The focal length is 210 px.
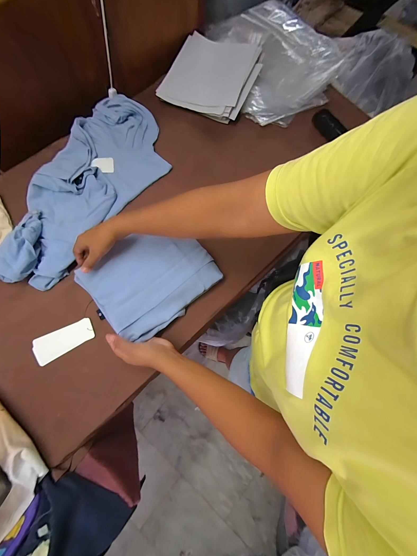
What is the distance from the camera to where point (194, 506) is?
1.099 meters

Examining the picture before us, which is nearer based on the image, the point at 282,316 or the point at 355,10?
the point at 282,316

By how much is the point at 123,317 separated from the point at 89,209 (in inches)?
10.90

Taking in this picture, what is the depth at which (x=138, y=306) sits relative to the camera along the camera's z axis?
16.68 inches

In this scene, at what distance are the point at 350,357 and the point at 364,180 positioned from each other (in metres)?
0.156

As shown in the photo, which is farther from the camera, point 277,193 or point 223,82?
point 223,82

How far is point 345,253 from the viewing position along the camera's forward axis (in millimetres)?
223

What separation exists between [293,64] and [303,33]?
0.290 ft

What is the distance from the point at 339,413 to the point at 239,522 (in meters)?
1.583

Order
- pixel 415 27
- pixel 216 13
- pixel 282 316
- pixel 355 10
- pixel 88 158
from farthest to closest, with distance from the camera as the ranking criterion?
pixel 355 10 → pixel 415 27 → pixel 216 13 → pixel 88 158 → pixel 282 316

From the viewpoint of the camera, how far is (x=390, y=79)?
0.706m

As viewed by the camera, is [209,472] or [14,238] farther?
[209,472]

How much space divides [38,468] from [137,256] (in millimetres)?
434

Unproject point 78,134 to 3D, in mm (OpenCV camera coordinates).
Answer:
(-353, -386, 545)

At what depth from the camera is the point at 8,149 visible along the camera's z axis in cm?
54.9

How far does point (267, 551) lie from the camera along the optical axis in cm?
110.7

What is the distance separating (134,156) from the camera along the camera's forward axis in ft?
1.837

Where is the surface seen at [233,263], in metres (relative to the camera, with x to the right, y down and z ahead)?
(0.057, -0.034, 0.502)

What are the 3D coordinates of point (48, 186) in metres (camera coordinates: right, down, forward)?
(-0.390, -0.222, 0.485)

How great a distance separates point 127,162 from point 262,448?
0.675m

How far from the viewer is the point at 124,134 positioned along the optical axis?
586 millimetres

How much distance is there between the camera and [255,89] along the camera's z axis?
0.637 metres

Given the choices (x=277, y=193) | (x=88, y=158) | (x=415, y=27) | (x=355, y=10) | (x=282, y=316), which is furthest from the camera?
(x=355, y=10)
